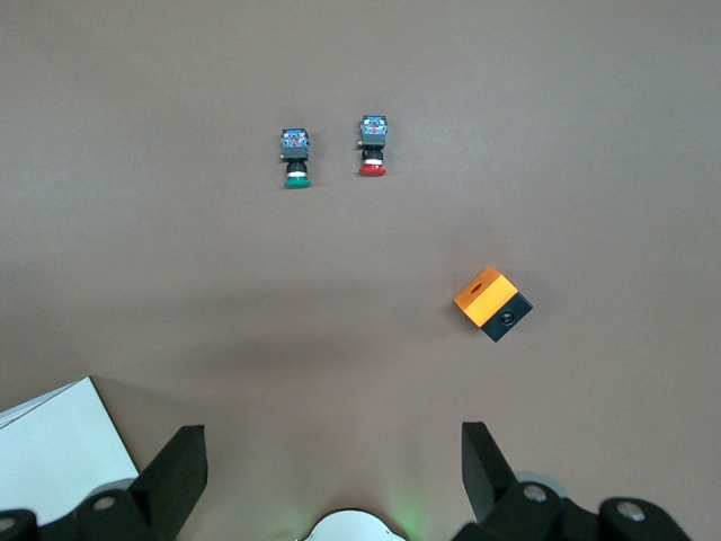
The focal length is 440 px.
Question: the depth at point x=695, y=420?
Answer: Approximately 68 cm

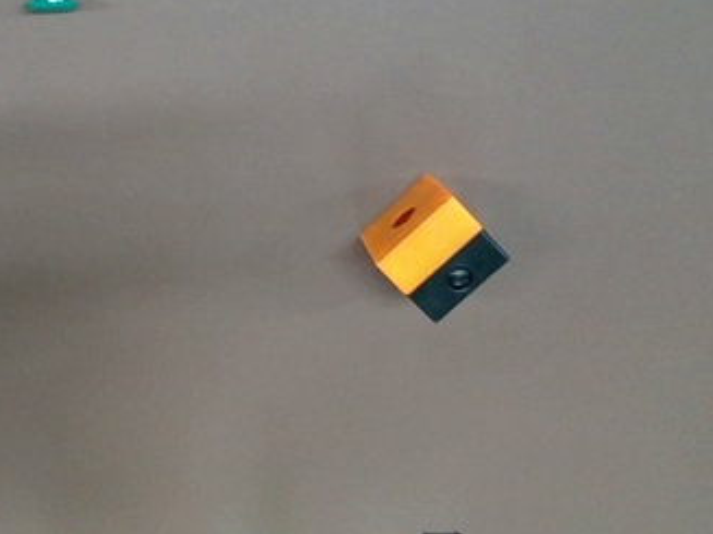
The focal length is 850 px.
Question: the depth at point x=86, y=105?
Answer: Approximately 60 cm

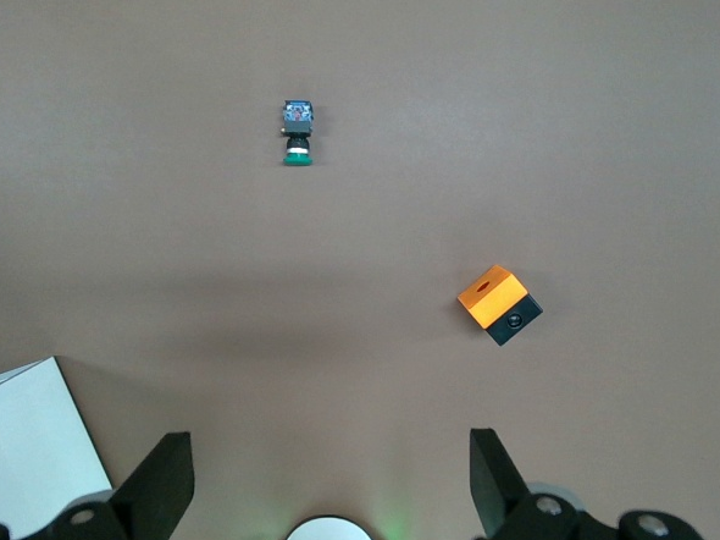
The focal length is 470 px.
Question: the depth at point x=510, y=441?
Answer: Approximately 70 cm

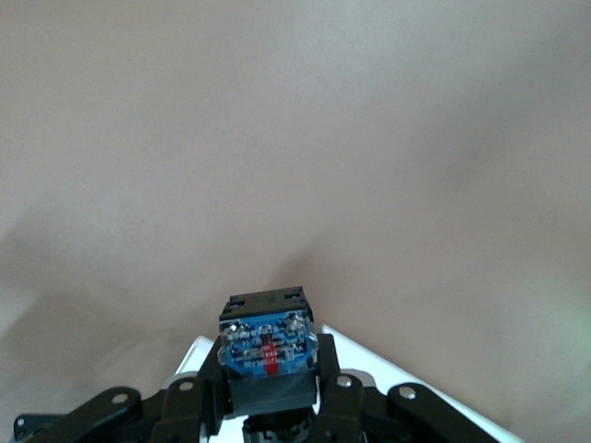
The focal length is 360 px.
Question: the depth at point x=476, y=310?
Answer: Approximately 49 cm

